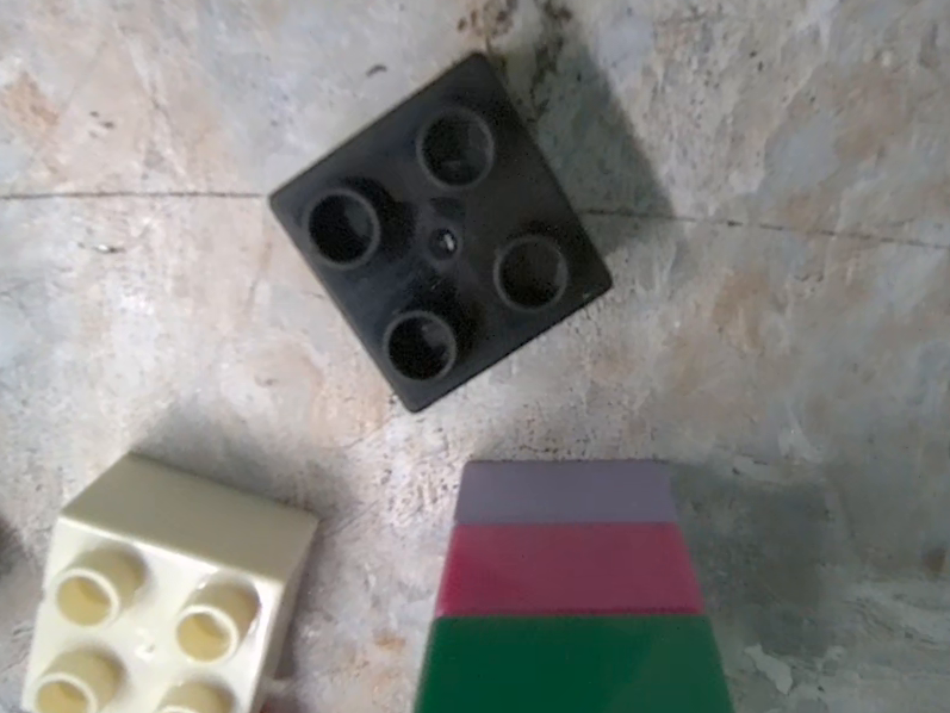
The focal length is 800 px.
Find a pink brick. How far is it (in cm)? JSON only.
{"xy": [567, 569], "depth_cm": 9.9}
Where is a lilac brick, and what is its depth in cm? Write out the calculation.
Position in the image: (564, 494)
Endpoints: (459, 493), (670, 491)
Size in the image = √((670 - 459)² + (493 - 491)²) = 211 px
Real size ≈ 3.1 cm
Distance from the camera = focal length · real size / size in the image = 800 · 3.1 / 211 = 11.8 cm
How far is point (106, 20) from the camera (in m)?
0.106
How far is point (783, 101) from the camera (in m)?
0.113
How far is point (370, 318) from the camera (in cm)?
10.0
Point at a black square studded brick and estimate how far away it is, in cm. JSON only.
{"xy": [439, 230], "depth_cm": 9.8}
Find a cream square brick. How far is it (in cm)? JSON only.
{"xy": [167, 600], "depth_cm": 11.1}
